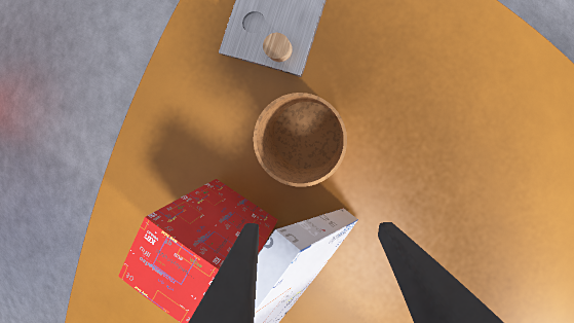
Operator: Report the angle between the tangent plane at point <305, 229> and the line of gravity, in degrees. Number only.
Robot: 0
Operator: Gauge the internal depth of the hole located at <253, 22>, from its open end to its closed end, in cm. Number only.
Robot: 0.5
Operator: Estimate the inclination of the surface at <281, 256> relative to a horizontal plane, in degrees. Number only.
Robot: 18
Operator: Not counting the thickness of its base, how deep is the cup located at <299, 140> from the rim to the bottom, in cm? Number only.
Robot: 7.2
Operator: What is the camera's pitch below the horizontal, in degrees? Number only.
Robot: 79
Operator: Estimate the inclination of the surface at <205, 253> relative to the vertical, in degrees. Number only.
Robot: 1
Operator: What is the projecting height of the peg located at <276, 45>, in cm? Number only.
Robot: 2.0
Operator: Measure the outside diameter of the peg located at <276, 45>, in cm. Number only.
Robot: 2.5
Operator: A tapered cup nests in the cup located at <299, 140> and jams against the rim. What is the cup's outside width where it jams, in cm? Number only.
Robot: 6.8
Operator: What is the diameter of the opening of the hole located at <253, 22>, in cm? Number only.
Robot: 2.3
